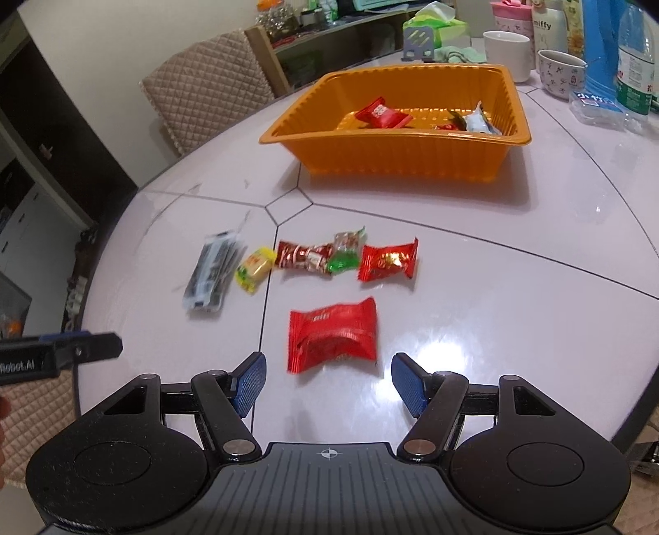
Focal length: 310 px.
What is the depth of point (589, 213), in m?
0.21
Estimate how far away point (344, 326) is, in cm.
19.9
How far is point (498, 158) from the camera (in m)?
0.23
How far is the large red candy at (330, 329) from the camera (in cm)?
21.3
